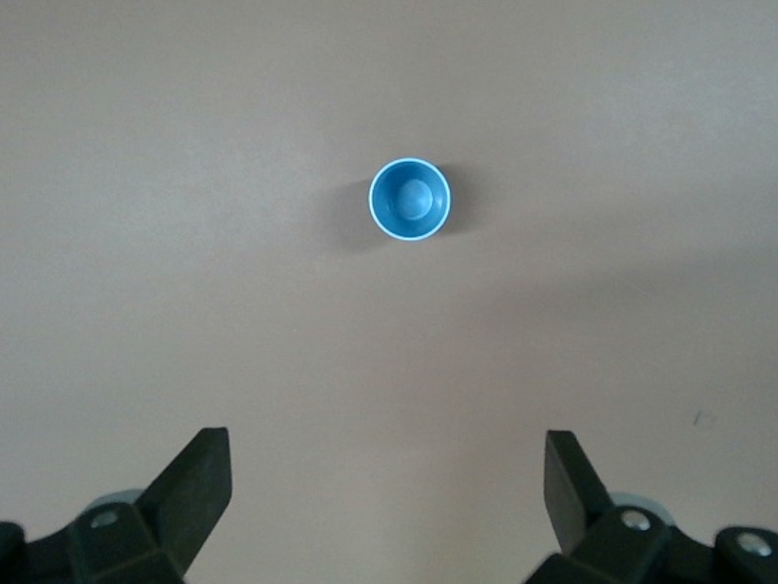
(1) Measure how far the blue cup is from the gripper's fingertips. (Unit: cm) Roughly is fine. Leave out the unit.
Solution: 44
